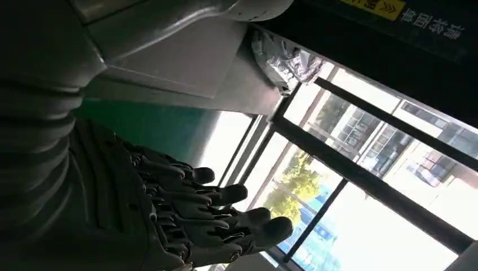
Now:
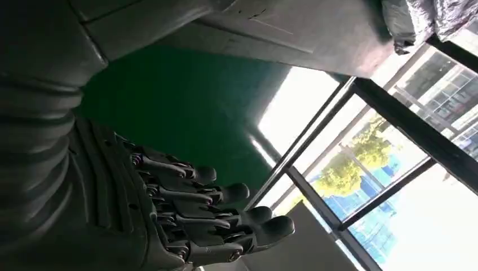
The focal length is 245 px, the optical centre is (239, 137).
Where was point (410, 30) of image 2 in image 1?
[281, 80]
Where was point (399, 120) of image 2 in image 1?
[314, 150]
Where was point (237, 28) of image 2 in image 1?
[155, 85]
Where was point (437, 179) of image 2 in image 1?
[357, 198]
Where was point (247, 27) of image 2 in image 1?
[162, 84]
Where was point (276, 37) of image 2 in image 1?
[185, 89]
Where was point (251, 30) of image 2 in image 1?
[165, 86]
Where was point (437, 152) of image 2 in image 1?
[352, 174]
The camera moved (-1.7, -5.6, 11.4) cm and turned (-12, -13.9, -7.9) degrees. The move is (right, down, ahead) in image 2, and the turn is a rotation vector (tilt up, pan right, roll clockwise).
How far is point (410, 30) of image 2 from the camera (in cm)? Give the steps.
Same point in image 1: (281, 80)
Lens distortion: small
With the camera's turn undone = (281, 80) rotated by (12, 13.9, 7.9) degrees = (365, 27)
Shift in x = 365 - 410 = -45 px
Pixels from centre = 365 - 239 = 126 px
Depth = (focal length * move right - pixels from centre * move ahead) / shift = (245 * (-1.7) - 126 * 11.4) / (-45) = (-416.5 - 1436.4) / (-45) = -1852.9 / (-45) = 41.2 cm
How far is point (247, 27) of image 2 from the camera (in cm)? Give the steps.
Same point in image 1: (162, 84)
Lens distortion: small
With the camera's turn undone = (162, 84) rotated by (12, 13.9, 7.9) degrees = (232, 24)
Shift in x = 232 - 247 = -15 px
Pixels from centre = 232 - 239 = -7 px
Depth = (focal length * move right - pixels from centre * move ahead) / shift = (245 * (-1.7) - (-7) * 11.4) / (-15) = (-416.5 - (-79.8)) / (-15) = -336.7 / (-15) = 22.4 cm
